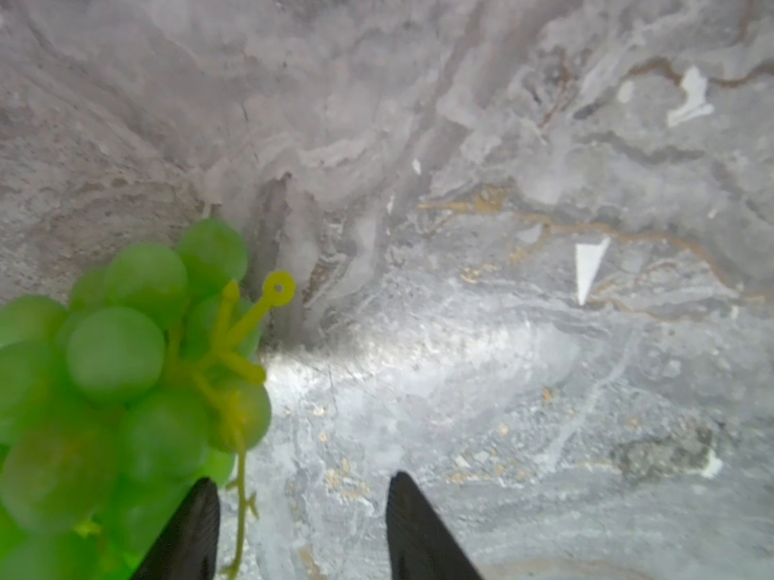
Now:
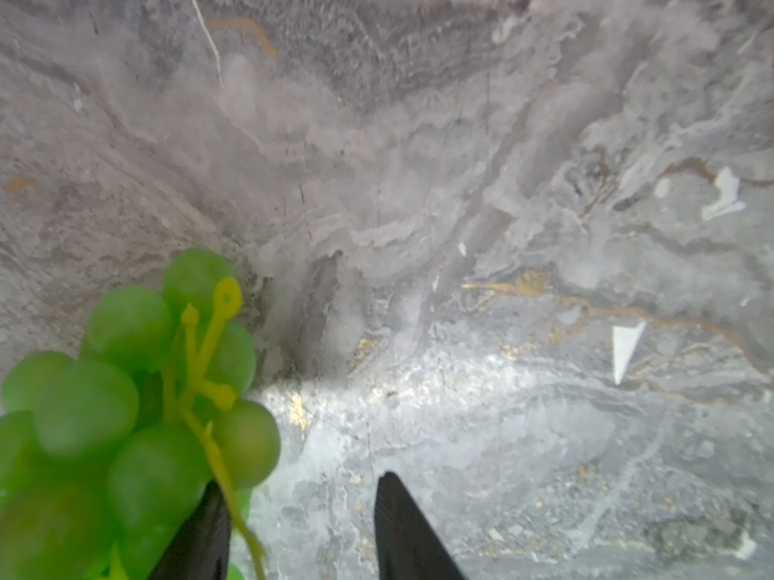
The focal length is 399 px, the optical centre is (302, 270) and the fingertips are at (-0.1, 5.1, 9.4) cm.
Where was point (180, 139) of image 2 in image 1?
[111, 55]
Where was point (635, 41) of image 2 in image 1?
out of view
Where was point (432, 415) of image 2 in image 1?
[393, 343]
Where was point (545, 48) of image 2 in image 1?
out of view
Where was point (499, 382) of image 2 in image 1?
[460, 307]
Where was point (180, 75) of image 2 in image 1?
out of view
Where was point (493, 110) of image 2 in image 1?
[444, 10]
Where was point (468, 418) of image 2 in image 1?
[430, 345]
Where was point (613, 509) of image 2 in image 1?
[579, 433]
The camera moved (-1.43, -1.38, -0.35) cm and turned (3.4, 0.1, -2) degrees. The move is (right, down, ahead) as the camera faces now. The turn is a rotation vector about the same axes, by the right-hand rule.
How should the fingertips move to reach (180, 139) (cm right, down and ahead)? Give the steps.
Match in image 1: (111, 55)
Lens distortion: small
Corrected for the turn = (111, 55) rotated by (-3.4, -0.1, 2) degrees = (123, 78)
Shift in y = 78 - 139 = -61 px
Pixels from centre = 78 - 270 = -192 px
Depth = (focal length × move down - pixels from centre × move ahead) / shift = (399 × (-1.38) - (-192) × (-0.35)) / (-61) = (-550.62 - 67.2) / (-61) = -617.82 / (-61) = 10.1 cm
Right of the camera ≈ -3.1 cm
Down from the camera ≈ -3.1 cm
Offset = (right, down, depth) - fingertips = (-3.1, -3.1, 10.1) - (-0.1, 5.1, 9.4) = (-3.0, -8.2, 0.7) cm
Between the fingers? no
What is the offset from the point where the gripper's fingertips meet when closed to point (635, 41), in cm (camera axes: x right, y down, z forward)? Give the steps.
Match in image 1: out of view, so can't triangulate
Estimated depth ≈ 10.6 cm
Right of the camera ≈ 8.9 cm
Down from the camera ≈ -5.7 cm
Offset = (right, down, depth) - fingertips = (8.9, -5.7, 10.6) - (-0.1, 5.1, 9.4) = (9.0, -10.8, 1.2) cm
Between the fingers? no
